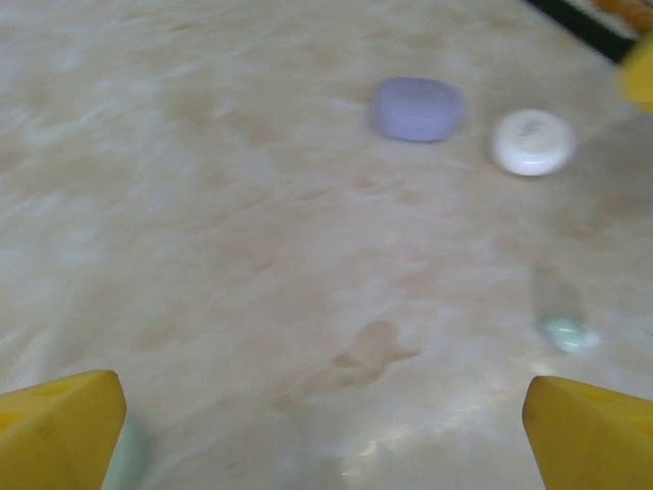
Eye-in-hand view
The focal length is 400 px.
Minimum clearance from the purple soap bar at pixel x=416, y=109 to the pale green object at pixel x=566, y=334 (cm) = 13.3
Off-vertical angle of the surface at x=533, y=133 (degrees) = 82
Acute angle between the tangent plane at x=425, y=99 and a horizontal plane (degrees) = 2
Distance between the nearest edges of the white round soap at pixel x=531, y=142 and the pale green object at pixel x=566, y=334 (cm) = 8.8
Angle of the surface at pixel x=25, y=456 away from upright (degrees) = 0
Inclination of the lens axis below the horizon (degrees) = 60
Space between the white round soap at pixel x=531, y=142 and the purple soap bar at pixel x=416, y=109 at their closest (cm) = 2.3
